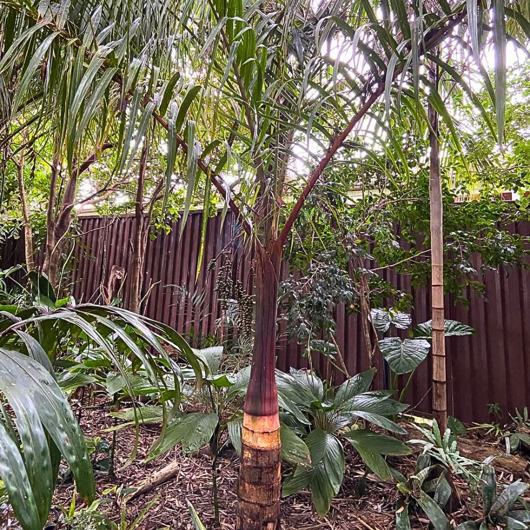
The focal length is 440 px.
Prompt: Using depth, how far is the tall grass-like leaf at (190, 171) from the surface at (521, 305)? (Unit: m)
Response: 2.905 metres

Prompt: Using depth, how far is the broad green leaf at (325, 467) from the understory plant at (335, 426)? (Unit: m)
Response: 0.395 metres

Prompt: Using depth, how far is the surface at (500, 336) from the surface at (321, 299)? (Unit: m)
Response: 1.582 metres

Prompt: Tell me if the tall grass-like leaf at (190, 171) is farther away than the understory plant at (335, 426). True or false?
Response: false

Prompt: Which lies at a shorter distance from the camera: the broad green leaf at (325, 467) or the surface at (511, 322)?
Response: the broad green leaf at (325, 467)

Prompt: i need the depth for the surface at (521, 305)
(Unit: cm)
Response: 332.7 centimetres

